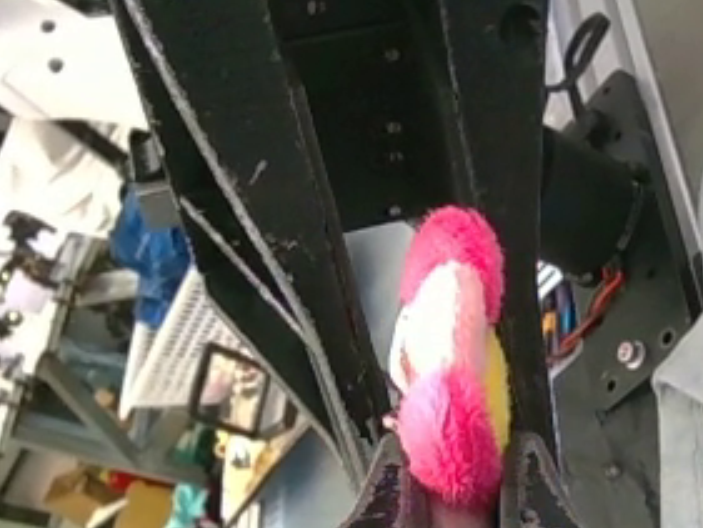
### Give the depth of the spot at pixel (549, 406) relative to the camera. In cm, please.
Approximately 16.2 centimetres.

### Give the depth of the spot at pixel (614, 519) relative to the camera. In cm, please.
Approximately 42.0 centimetres.

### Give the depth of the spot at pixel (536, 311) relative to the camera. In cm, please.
Approximately 16.0 centimetres.

